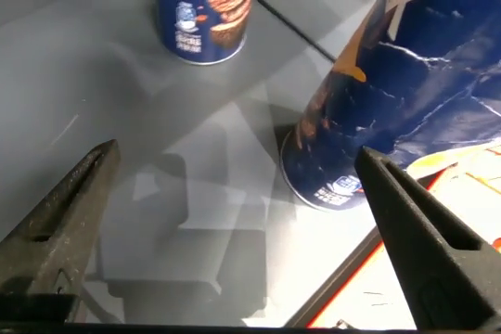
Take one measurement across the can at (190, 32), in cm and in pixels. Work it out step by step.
Actual size ≈ 6.0 cm
Opposite edges: (160, 32), (244, 32)
Size in the image = 244 − 160 = 84 px
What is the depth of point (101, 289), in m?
0.167
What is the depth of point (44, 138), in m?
0.199
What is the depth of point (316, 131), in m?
0.147
